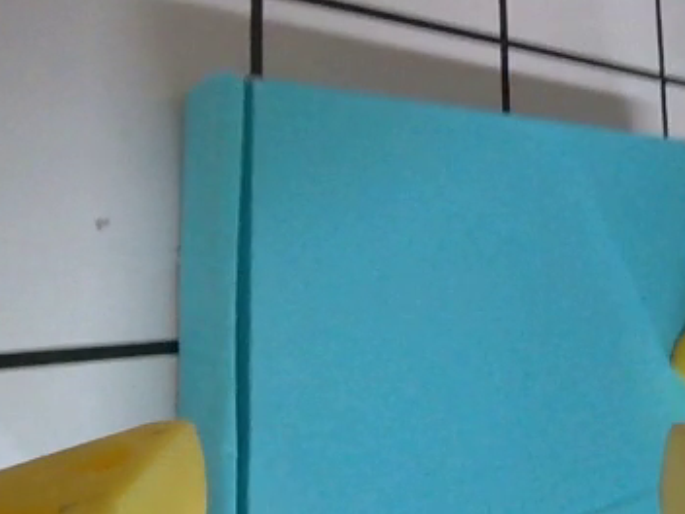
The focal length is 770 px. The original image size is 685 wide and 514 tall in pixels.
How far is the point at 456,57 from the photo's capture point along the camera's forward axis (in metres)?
0.260

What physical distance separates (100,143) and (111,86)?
0.048 feet

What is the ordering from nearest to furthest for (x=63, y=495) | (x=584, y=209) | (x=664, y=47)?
1. (x=63, y=495)
2. (x=584, y=209)
3. (x=664, y=47)

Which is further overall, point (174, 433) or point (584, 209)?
point (584, 209)

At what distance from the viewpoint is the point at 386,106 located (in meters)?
0.206

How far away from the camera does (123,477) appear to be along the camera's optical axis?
80 mm

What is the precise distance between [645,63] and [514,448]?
7.27 inches

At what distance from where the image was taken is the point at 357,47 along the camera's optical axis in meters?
0.237

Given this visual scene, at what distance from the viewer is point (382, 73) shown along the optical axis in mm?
242

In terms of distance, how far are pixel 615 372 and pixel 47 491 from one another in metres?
0.222

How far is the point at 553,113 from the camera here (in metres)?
0.286

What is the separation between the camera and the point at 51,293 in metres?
0.190

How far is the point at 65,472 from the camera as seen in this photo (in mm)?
82

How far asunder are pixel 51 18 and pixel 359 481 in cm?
13.8

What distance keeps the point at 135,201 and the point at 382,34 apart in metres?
0.096

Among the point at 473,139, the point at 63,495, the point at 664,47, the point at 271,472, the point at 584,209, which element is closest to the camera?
the point at 63,495

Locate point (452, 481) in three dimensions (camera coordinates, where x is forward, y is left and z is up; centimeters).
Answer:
(21.9, -3.1, -6.2)

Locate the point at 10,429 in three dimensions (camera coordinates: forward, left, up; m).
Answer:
(0.185, 0.074, -0.038)

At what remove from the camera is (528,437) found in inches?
9.33

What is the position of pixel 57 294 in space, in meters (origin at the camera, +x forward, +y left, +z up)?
(0.190, 0.067, -0.008)

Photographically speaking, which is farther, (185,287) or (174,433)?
(185,287)

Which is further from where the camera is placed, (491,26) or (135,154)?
(491,26)

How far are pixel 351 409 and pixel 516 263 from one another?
7.2 centimetres
